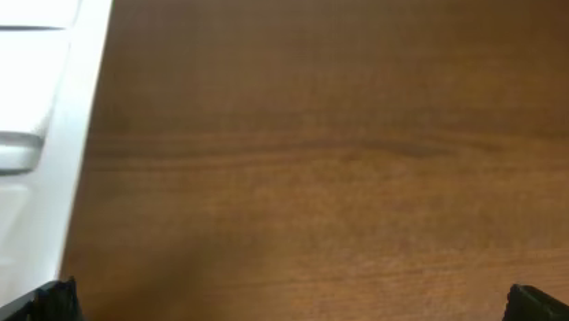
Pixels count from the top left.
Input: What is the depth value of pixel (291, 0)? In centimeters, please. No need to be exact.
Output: The depth is 36 centimeters.
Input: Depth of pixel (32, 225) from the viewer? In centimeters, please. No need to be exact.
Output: About 18 centimeters.
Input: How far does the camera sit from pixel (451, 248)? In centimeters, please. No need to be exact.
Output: Around 24 centimeters.
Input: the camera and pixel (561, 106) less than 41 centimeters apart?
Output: yes
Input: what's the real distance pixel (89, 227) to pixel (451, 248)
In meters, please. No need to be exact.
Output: ~0.19 meters
